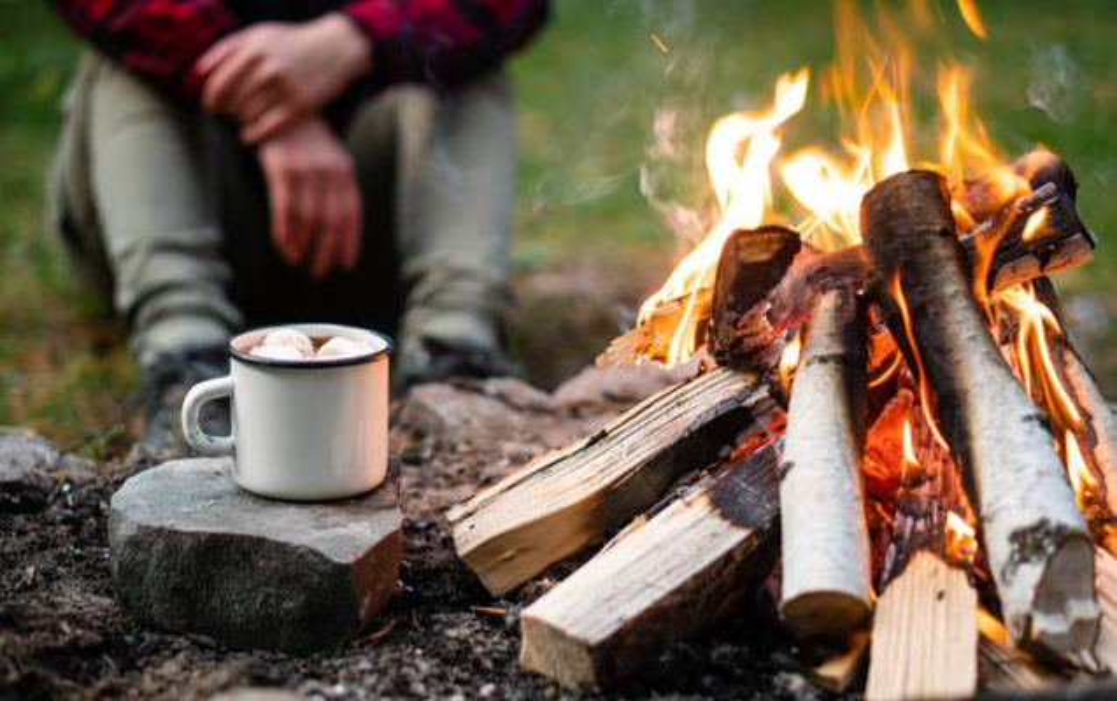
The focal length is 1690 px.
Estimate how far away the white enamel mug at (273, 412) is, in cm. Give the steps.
Endpoints: (180, 412), (388, 412)
Real span ≈ 10.6 cm
Span in the image = 388 - 180 = 208 px
Depth = focal length * real span / span in the image = 1690 * 10.6 / 208 = 86.1 cm
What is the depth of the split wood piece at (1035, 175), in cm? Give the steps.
Endpoints: (960, 199), (1076, 180)
Real span ≈ 6.5 cm
Span in the image = sqrt((1076 - 960)^2 + (199 - 180)^2) = 118 px
Depth = focal length * real span / span in the image = 1690 * 6.5 / 118 = 93.1 cm
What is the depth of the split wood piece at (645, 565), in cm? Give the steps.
Endpoints: (522, 665), (778, 498)
Real span ≈ 14.6 cm
Span in the image = sqrt((778 - 522)^2 + (665 - 498)^2) = 306 px
Depth = focal length * real span / span in the image = 1690 * 14.6 / 306 = 80.6 cm
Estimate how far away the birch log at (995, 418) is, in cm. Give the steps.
Endpoints: (892, 175), (1082, 668)
Real span ≈ 25.5 cm
Span in the image = sqrt((1082 - 892)^2 + (668 - 175)^2) = 528 px
Depth = focal length * real span / span in the image = 1690 * 25.5 / 528 = 81.6 cm
